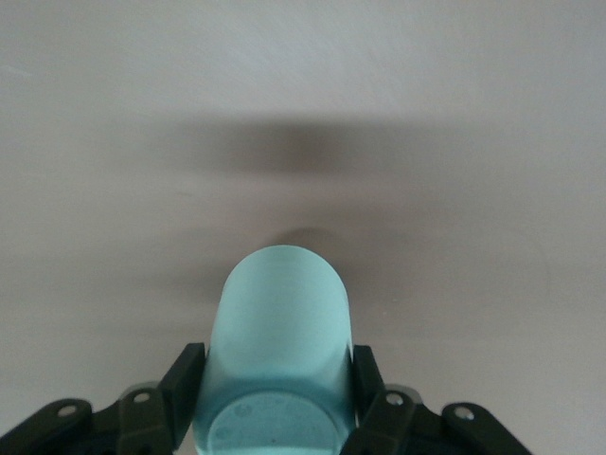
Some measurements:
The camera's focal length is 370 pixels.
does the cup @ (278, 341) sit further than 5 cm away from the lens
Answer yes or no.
yes

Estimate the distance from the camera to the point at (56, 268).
I'd estimate 24.2 cm.

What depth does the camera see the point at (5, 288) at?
Estimated at 24.7 cm.

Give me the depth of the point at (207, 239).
Maybe 23.6 cm.

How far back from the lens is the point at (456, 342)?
Roughly 26.3 cm.

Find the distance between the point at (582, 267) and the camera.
The depth is 24.4 cm.

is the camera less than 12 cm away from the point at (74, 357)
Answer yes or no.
no

